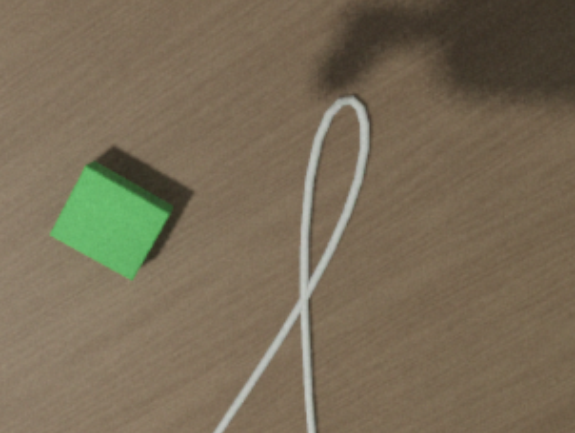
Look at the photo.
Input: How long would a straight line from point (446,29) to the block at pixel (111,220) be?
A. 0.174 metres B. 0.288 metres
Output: A.
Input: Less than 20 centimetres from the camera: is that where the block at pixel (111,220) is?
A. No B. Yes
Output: A.
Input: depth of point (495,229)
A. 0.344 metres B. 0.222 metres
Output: A.
